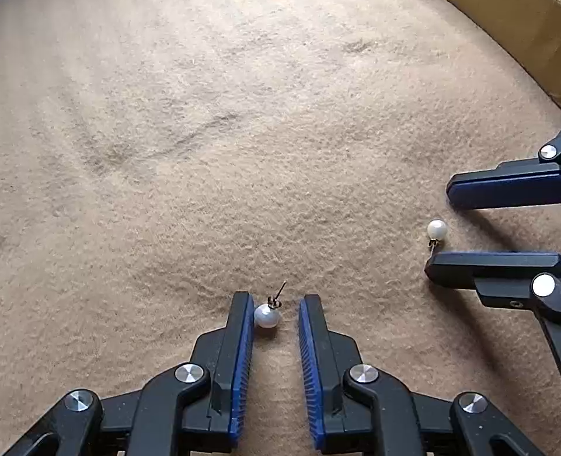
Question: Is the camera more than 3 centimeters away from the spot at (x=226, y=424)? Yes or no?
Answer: Yes.

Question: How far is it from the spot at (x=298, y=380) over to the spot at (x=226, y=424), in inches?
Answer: Roughly 2 inches.

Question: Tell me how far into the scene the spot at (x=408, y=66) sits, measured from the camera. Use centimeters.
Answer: Roughly 18 centimeters.

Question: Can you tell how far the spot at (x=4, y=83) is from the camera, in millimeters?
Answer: Roughly 161 millimeters.

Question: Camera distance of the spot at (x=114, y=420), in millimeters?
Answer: Roughly 67 millimeters.

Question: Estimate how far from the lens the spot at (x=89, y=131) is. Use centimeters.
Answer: Roughly 15 centimeters.

